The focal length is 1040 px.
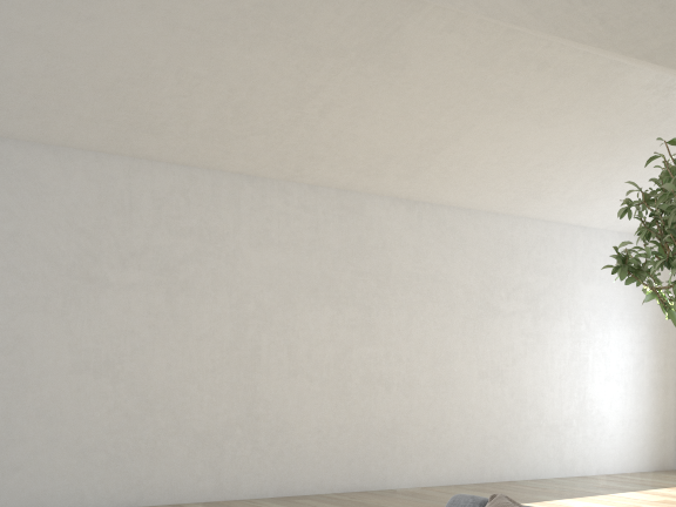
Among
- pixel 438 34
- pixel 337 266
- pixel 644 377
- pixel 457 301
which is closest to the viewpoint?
pixel 438 34

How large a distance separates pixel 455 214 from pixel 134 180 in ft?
10.6

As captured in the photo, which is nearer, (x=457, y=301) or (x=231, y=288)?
(x=231, y=288)

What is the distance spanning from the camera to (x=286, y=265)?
9.38 m

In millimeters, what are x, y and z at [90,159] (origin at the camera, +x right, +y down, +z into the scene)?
(-1863, -701, 8569)

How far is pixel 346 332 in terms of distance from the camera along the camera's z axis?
964cm

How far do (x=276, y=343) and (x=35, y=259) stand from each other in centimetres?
208

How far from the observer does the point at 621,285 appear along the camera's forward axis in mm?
11598

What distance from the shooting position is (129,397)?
337 inches

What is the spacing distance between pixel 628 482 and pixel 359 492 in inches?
117

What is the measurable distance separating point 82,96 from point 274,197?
199cm

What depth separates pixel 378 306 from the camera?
32.3 ft

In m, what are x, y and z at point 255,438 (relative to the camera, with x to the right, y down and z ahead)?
(-0.71, 1.59, 9.08)

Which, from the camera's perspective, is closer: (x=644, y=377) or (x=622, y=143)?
(x=622, y=143)

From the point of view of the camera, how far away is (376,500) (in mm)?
8924

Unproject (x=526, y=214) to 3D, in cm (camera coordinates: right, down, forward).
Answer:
(195, -42, 1083)

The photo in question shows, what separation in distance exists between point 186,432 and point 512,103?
3.84m

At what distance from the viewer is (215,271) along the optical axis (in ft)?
29.6

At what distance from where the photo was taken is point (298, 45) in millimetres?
7696

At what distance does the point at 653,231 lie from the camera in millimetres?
3344

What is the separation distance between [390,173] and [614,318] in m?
3.56

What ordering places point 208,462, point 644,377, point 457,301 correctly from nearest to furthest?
point 208,462
point 457,301
point 644,377
